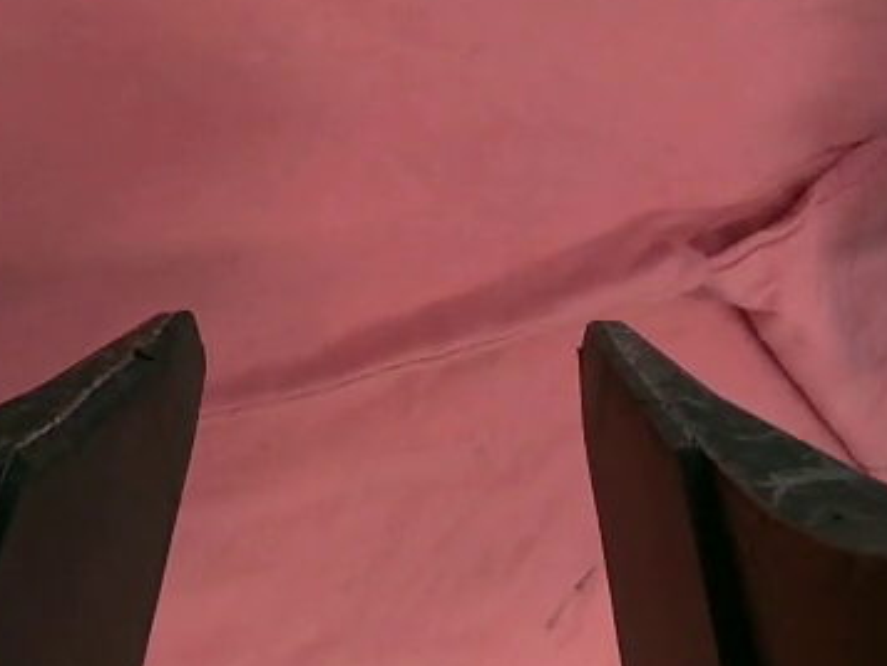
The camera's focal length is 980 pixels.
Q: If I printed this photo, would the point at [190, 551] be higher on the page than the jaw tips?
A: no
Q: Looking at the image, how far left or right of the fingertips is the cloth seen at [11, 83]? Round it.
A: left by 6 cm
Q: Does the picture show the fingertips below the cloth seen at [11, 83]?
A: yes
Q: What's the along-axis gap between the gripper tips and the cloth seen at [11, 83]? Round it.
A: 4 cm
